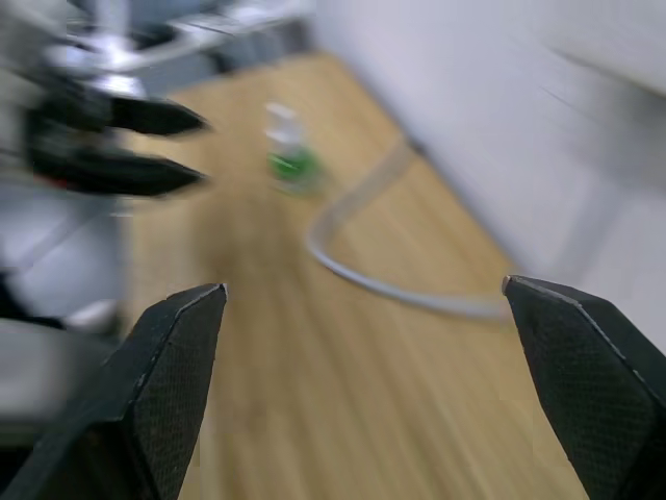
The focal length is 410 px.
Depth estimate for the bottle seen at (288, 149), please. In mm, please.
424 millimetres, roughly.
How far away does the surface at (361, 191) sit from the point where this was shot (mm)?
Looks like 425 millimetres.
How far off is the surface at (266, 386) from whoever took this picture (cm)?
Close to 31.1 centimetres.
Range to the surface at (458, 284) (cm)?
34.4 centimetres from the camera.
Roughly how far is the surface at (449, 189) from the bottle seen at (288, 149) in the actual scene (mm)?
~170 millimetres
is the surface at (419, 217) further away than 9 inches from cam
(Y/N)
Y
